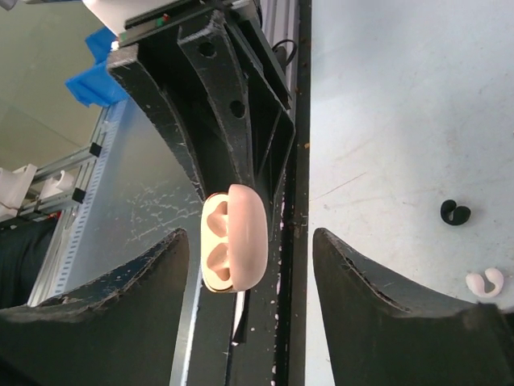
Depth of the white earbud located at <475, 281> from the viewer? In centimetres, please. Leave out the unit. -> 29.1
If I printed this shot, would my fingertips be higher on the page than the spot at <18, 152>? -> no
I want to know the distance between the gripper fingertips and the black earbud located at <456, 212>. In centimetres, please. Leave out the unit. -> 26.2
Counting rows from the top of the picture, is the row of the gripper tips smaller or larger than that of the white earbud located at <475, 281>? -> smaller
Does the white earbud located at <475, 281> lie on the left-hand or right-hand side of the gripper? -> right
